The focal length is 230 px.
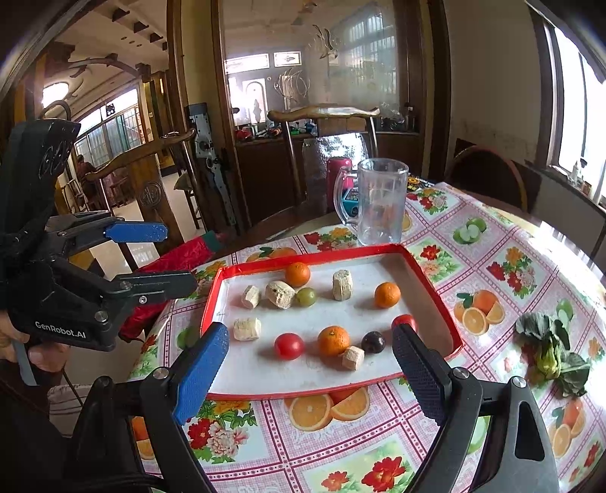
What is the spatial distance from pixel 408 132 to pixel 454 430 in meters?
1.687

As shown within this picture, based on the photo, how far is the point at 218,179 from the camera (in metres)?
1.215

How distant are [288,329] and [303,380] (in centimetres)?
7.2

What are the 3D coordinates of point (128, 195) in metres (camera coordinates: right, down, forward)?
(-3.363, -1.230, 3.258)

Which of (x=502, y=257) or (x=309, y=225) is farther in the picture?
(x=309, y=225)

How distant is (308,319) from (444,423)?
254mm

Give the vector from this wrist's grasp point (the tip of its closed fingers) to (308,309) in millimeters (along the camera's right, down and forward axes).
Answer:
(-2, 28, 179)

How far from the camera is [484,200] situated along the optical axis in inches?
25.35

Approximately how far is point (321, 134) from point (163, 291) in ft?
2.658

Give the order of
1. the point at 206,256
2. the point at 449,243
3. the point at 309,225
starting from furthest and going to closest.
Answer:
the point at 206,256 → the point at 309,225 → the point at 449,243

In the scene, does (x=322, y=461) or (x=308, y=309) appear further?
(x=308, y=309)

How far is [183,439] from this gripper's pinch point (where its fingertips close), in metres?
0.094

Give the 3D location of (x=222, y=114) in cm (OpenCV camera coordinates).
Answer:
(-45.6, -77.8, 99.3)

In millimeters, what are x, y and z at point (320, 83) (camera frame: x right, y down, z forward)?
(71, -1074, 1111)

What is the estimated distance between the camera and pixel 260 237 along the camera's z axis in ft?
1.624

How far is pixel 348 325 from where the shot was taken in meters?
0.283

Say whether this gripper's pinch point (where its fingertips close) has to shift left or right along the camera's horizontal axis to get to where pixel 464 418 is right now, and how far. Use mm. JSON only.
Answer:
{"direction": "right", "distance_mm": 43}

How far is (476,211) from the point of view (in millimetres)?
385

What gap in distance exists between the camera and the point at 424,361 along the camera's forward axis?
0.237 ft

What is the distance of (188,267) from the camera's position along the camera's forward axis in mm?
712

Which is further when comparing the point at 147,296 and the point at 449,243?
the point at 449,243

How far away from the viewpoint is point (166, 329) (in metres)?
0.291

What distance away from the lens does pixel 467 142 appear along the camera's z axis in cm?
135.3

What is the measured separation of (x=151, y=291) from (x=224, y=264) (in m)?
0.300

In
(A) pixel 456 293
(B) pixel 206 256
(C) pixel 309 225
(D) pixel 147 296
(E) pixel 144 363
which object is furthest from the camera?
(B) pixel 206 256

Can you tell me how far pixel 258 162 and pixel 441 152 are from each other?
1.382 metres

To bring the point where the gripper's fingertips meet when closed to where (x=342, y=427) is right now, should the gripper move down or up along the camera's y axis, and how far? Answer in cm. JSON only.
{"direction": "down", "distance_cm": 12.8}
